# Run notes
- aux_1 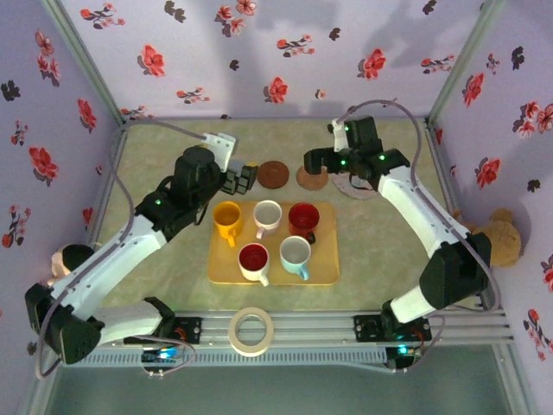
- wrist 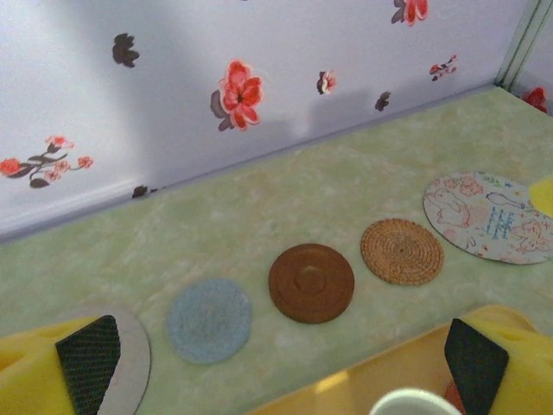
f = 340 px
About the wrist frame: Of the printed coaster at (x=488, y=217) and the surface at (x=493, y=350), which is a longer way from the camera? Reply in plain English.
My answer is the printed coaster at (x=488, y=217).
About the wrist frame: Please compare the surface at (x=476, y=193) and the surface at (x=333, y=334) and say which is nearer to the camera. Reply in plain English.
That would be the surface at (x=333, y=334).
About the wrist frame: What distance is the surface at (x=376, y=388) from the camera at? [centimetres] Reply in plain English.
I'd estimate 35 cm.
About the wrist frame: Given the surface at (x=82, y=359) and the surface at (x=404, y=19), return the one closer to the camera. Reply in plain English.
The surface at (x=82, y=359) is nearer the lens.
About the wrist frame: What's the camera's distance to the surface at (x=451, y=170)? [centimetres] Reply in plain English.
That's 55 cm.
